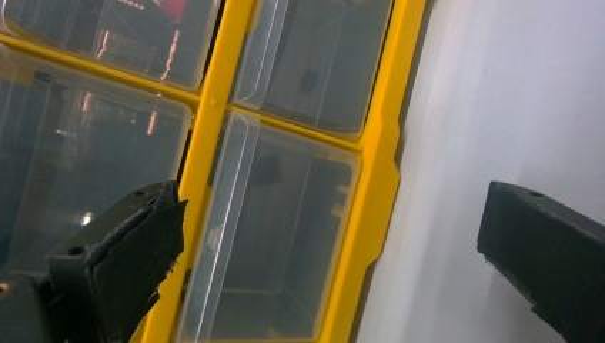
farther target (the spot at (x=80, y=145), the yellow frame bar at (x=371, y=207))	The yellow frame bar at (x=371, y=207).
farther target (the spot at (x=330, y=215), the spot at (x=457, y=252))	The spot at (x=330, y=215).
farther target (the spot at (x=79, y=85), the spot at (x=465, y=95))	The spot at (x=465, y=95).
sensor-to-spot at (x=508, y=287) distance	12.3 centimeters.
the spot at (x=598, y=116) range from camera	10.9 centimeters.
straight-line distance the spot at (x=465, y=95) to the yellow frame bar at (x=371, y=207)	7.9 centimeters.
